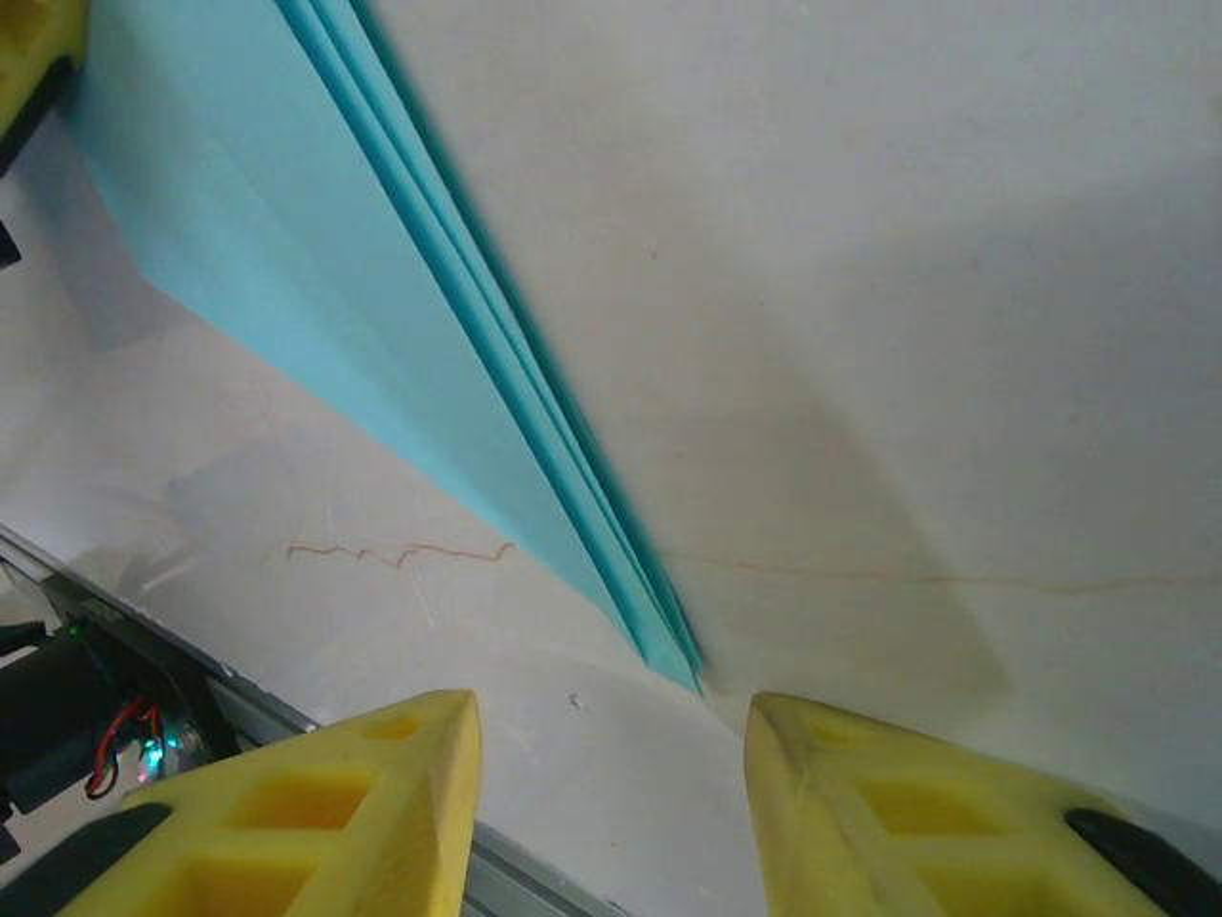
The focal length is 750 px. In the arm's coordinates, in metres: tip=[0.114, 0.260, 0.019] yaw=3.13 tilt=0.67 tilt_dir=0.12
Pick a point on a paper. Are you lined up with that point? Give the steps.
Paper: pixel (270, 180)
Spot straight below the gripper: (661, 682)
Offset right in the image ≈ -0.072 m
Offset up in the image ≈ 0.055 m
Image right, in the arm's axes = (cos(yaw), sin(yaw)) = (cos(3.13), sin(3.13)) = (-1.000, 0.012)
Image up, in the arm's axes = (-sin(yaw), cos(yaw)) = (-0.012, -1.000)
Move = offset right × image right + offset up × image up = -0.072 × (-1.000, 0.012) + 0.055 × (-0.012, -1.000) = (0.071, -0.056) m
Goal = tip + move = (0.114, 0.260) + (0.071, -0.056) = (0.185, 0.204) m
Distance to move = √(0.071² + (-0.056)²) = 0.090 m
Lined up (within 0.02 m)? 0.090 ≥ 0.02, so no
